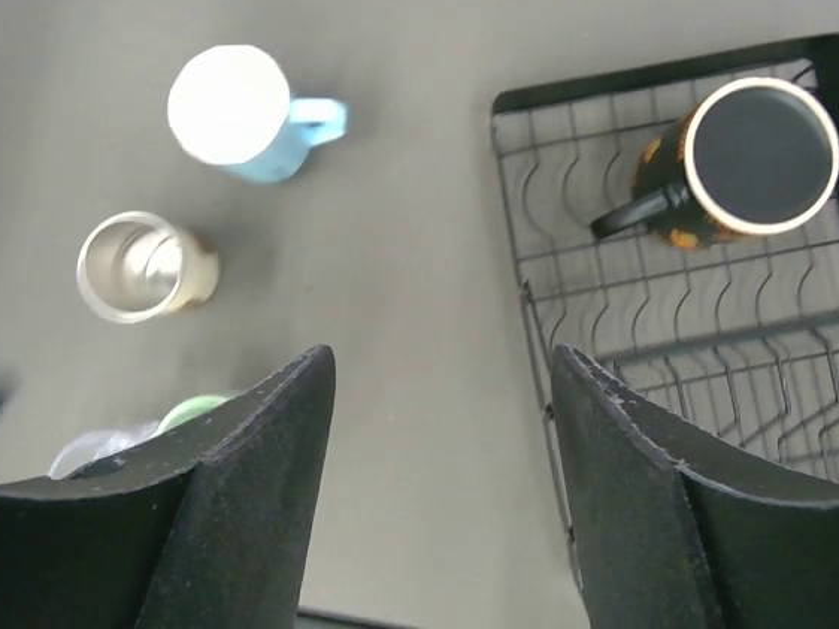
Can you confirm whether the gripper is to the right of the dark mug at (747, 166)?
Answer: Nope.
Can you confirm whether the gripper is to the right of the light blue mug at (236, 120)?
Answer: Yep.
So if the arm pushes the gripper 5.5 in forward, do the fingertips end up past the light blue mug at (236, 120) or not?
Answer: Nope.
